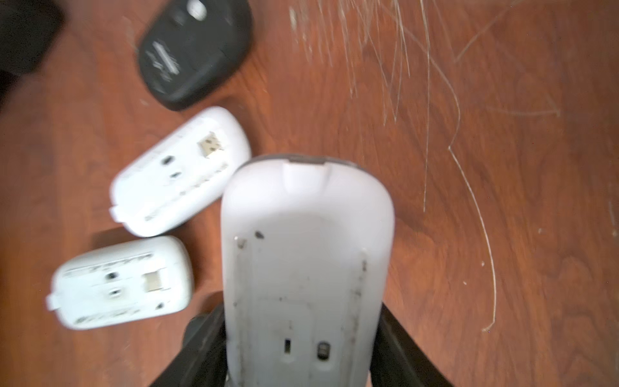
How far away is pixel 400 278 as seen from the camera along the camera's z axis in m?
0.15

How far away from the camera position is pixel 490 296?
147 millimetres

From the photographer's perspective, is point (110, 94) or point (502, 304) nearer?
point (502, 304)

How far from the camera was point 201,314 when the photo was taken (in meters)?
0.18

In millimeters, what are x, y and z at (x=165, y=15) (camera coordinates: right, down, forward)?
(-94, -115, 152)

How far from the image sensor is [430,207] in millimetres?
152

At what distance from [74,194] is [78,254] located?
5.0 cm

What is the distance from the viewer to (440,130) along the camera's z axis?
15.2cm

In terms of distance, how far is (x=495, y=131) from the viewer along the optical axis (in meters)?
0.15

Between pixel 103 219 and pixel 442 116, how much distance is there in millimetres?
283

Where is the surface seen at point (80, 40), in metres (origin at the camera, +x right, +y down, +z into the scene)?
(-0.196, -0.126, 0.194)

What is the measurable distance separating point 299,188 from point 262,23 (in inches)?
6.43

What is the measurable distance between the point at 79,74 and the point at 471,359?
37.8 cm

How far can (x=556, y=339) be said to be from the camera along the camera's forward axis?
0.14m

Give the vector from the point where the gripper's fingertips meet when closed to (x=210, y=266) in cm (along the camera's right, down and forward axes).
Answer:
(-7.3, 0.7, 8.2)

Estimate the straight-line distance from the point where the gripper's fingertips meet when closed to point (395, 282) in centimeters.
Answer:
9.1

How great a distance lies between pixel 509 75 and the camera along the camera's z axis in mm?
147

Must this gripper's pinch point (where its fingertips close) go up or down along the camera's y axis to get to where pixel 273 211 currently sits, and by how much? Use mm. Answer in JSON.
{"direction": "up", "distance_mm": 45}

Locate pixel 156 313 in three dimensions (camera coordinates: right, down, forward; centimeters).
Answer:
(-10.9, 8.8, 16.6)

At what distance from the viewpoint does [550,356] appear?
5.60 inches

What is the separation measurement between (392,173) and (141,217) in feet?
0.61

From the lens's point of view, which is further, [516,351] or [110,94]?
[110,94]

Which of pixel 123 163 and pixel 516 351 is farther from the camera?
pixel 123 163

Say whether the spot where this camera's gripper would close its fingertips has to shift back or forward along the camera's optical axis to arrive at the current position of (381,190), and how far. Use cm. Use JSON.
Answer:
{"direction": "back", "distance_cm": 2.4}

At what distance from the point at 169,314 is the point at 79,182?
0.14 m
